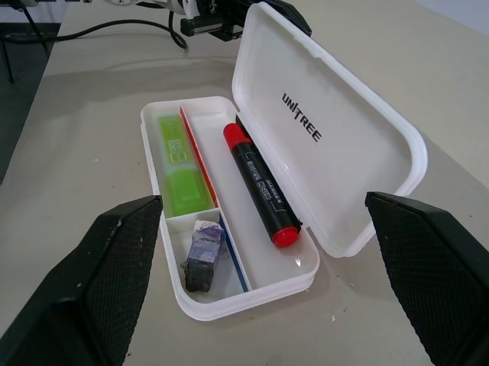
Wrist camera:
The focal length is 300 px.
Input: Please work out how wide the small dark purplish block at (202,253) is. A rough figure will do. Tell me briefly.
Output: 17 millimetres
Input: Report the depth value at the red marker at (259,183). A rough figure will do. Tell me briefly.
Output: About 219 millimetres from the camera.
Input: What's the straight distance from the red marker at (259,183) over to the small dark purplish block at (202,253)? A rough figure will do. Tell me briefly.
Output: Around 68 millimetres.
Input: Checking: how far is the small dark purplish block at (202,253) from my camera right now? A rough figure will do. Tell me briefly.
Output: Maybe 179 millimetres.
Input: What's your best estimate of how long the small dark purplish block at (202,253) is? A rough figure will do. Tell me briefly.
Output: 43 millimetres or so.
